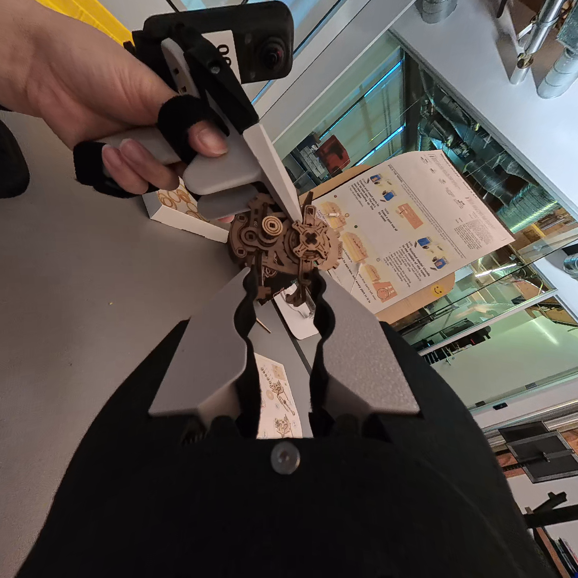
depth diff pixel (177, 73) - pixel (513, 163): -8.6 ft
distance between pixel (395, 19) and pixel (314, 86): 3.2 ft
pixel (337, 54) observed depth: 9.1 ft
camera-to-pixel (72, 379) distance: 0.6 ft
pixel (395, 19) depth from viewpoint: 8.2 ft
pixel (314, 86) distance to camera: 9.5 ft
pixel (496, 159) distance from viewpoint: 9.7 ft
